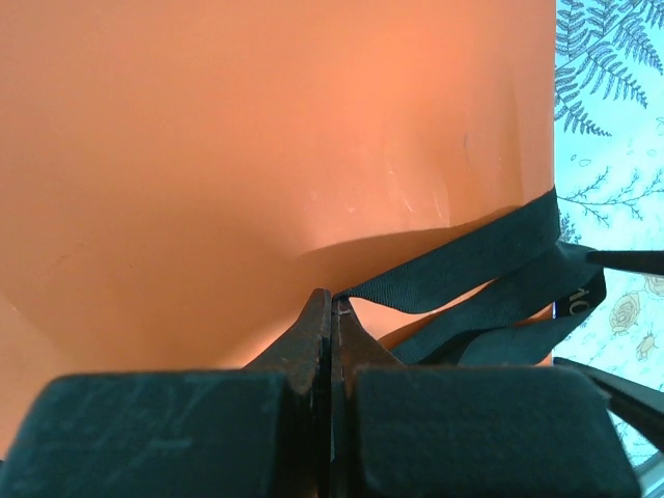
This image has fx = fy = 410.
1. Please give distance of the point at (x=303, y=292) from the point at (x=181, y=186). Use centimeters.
Around 5.6 cm
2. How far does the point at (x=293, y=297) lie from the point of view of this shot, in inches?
Around 5.8 in
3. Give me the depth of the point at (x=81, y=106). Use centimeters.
Around 11.2 cm
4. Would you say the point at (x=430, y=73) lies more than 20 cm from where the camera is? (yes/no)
No
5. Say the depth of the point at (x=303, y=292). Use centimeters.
Around 14.9 cm
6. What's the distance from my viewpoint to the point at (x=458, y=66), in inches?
Around 5.8 in
